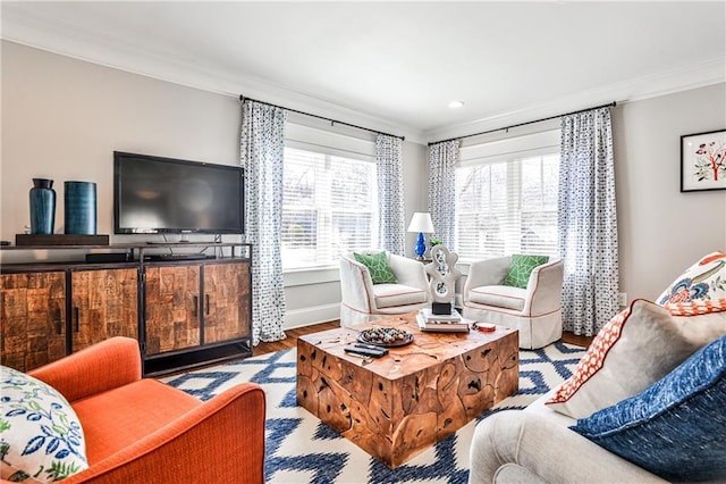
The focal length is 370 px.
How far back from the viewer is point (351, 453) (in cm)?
176

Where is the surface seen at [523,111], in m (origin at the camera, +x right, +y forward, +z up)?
(1.86, 4.32, 1.50)

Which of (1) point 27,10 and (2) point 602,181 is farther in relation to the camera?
(2) point 602,181

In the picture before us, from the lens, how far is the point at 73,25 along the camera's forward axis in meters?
2.64

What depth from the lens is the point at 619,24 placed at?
2576 mm

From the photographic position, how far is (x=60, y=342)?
2.31 metres

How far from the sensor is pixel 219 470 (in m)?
0.95

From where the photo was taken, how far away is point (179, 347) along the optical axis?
111 inches

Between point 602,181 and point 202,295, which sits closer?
point 202,295

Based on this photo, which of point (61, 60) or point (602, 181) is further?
point (602, 181)

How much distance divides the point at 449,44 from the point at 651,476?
2904 mm

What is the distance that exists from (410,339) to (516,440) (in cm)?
128

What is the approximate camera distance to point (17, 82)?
2.55 metres

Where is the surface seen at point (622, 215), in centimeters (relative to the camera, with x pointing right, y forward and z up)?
(257, 370, 26)

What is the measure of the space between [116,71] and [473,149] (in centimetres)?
390

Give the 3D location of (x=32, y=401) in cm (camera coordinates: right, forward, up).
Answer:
(-79, 89, -38)

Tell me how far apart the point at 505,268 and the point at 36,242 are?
3985 mm

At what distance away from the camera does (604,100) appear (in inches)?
147

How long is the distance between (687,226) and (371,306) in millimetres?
2929

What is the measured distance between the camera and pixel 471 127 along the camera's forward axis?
484 cm

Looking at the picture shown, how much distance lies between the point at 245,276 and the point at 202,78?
1.79 metres
